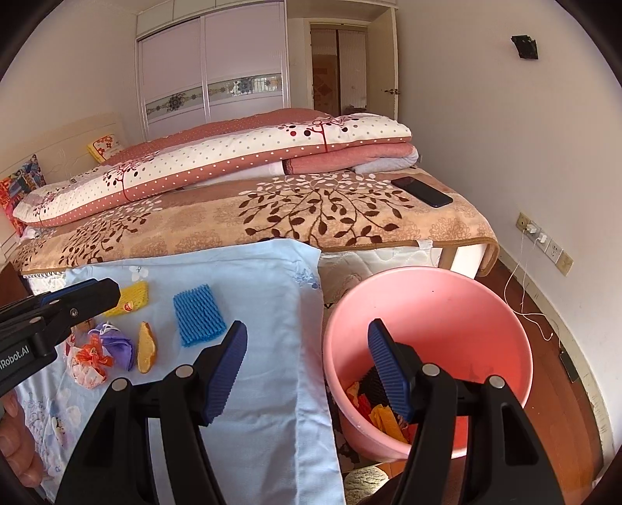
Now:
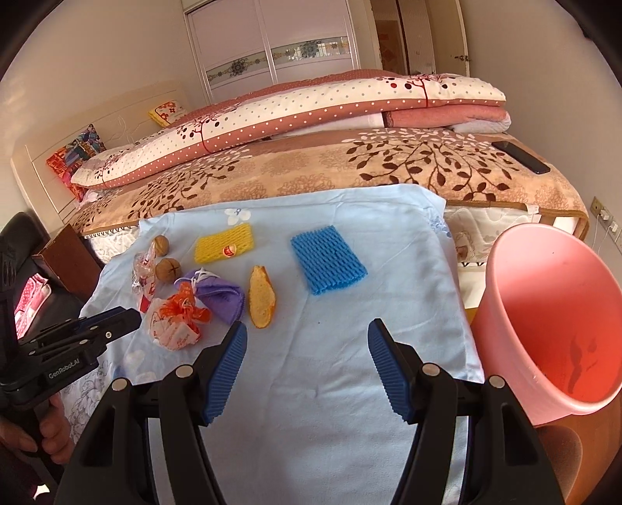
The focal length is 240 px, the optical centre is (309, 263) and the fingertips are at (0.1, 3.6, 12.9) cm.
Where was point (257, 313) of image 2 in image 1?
[142, 361]
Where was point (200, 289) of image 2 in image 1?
[104, 340]
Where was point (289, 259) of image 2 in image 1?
[171, 315]
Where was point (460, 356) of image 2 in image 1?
[292, 401]
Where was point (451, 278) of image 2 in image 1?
[299, 331]
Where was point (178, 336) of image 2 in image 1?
[89, 377]
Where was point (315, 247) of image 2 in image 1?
[189, 305]
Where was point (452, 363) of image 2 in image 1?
[285, 407]
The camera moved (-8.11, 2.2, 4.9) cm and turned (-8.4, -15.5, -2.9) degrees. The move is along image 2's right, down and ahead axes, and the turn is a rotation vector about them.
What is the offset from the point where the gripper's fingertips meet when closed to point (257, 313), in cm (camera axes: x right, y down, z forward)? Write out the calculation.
Same point in image 1: (142, 361)
Lens distortion: too large to triangulate
Estimated depth ~ 20.9 cm
Right of the camera ~ -4.6 cm
Down from the camera ~ 4.5 cm
From the fingertips = (right, down, depth) - fingertips = (-4.6, 4.5, 20.9) - (0.1, 3.6, 12.9) = (-4.7, 0.9, 8.0) cm
Between the fingers? no
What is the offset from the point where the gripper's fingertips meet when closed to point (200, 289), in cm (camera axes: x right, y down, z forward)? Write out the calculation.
Same point in image 1: (104, 340)
Lens distortion: too large to triangulate
Estimated depth ~ 23.1 cm
Right of the camera ~ -11.4 cm
Down from the camera ~ 2.6 cm
From the fingertips = (right, down, depth) - fingertips = (-11.4, 2.6, 23.1) - (0.1, 3.6, 12.9) = (-11.5, -1.0, 10.2) cm
Between the fingers? no
